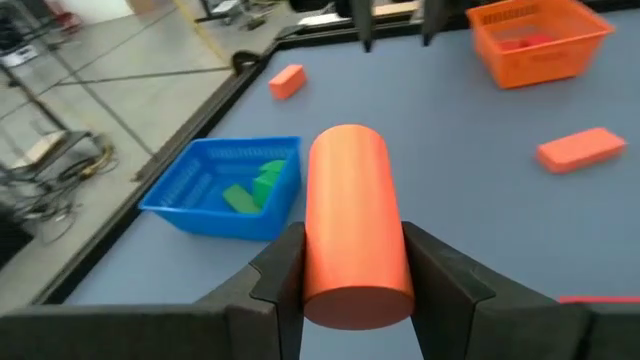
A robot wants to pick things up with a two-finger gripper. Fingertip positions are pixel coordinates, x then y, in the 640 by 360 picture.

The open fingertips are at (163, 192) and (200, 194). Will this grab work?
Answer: Yes

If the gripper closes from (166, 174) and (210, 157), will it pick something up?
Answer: No

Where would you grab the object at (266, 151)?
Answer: [[250, 190], [304, 186]]

